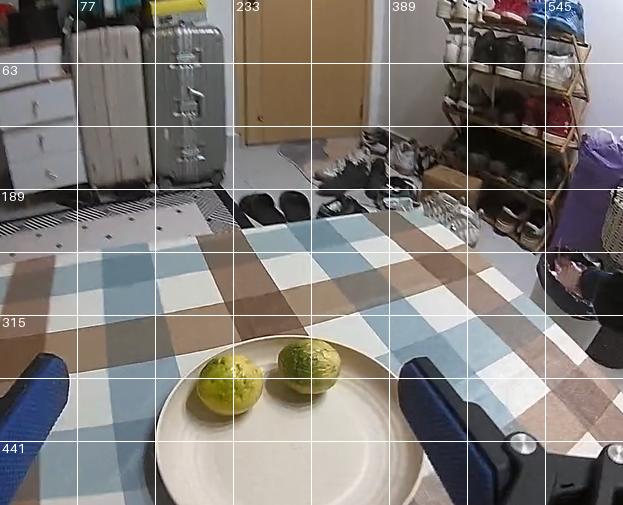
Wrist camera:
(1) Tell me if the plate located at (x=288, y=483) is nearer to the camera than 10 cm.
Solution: No
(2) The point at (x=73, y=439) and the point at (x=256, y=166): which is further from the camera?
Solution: The point at (x=256, y=166).
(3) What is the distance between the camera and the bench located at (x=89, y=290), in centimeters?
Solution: The camera is 41 cm from the bench located at (x=89, y=290).
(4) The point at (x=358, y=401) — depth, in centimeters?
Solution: Roughly 32 cm.
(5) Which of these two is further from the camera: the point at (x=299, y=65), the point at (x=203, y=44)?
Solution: The point at (x=299, y=65), it's more distant.
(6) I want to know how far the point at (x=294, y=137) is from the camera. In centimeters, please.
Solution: The depth is 246 cm.
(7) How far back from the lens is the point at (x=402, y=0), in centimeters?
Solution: Roughly 206 cm.
